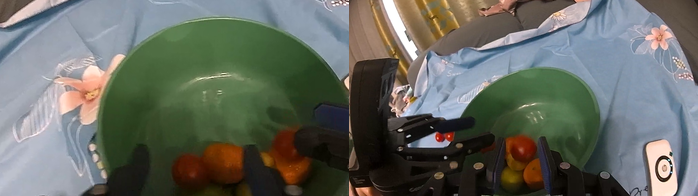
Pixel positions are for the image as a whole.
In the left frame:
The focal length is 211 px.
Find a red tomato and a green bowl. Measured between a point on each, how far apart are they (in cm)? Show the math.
Red tomato: pixel (190, 170), depth ≈ 15.3 cm
Green bowl: pixel (222, 23), depth ≈ 21.1 cm
Difference across the image ≈ 13.7 cm
Depth difference = 21.1 - 15.3 = 5.8 cm
Straight-line distance = √(difference across the image² + depth difference²) = √(13.7² + 5.8²) = 14.9 cm
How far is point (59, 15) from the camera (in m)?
0.378
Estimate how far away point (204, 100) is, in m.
0.234
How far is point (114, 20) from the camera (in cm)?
33.7
